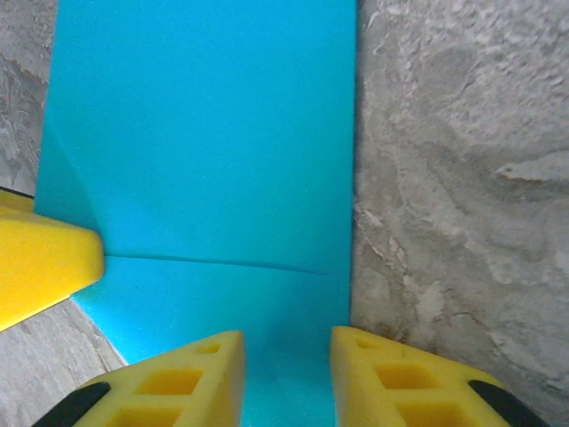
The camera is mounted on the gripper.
direct distance the surface at [542, 227]–the flat paper located at [204, 159] ... 8.8 centimetres
direct distance the surface at [191, 48]–the surface at [427, 165] ... 7.8 centimetres
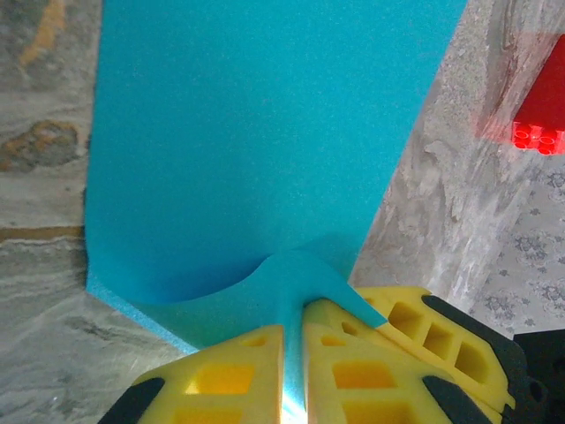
direct distance the red block located at [538, 116]–the surface at [277, 315] ... 24.9 centimetres
direct distance the surface at [463, 50]–the surface at [398, 122] ... 5.2 centimetres
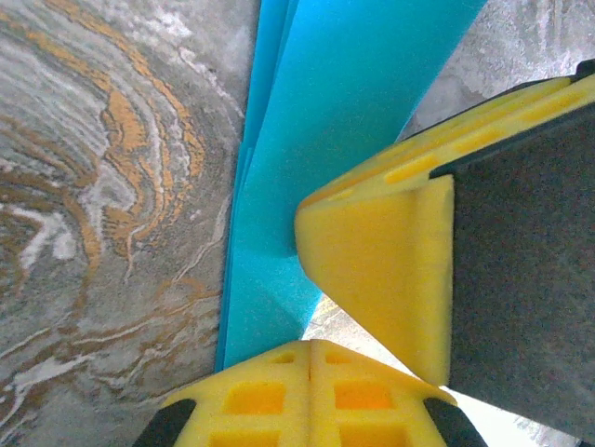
direct distance the paper located at [344, 122]–the surface at [133, 47] ... 4.8 centimetres
direct distance the surface at [267, 268]–the surface at [234, 412] ... 3.0 centimetres
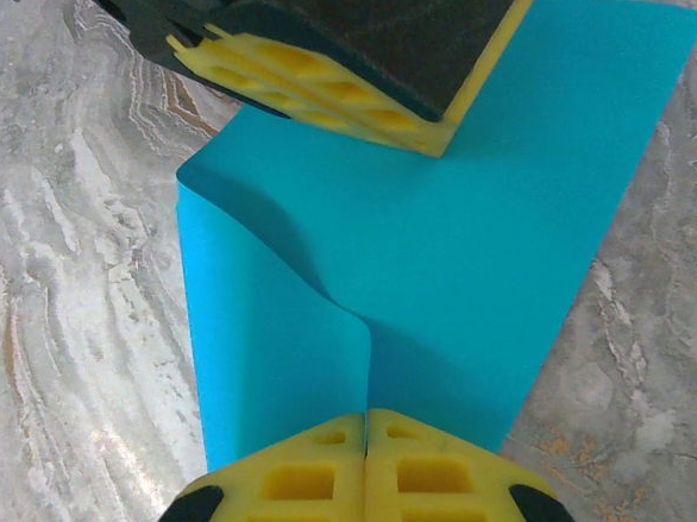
direct distance the surface at [694, 351]–the paper located at [477, 247] ... 4.9 centimetres
direct distance the surface at [13, 217]–the surface at [64, 334] ... 4.1 centimetres
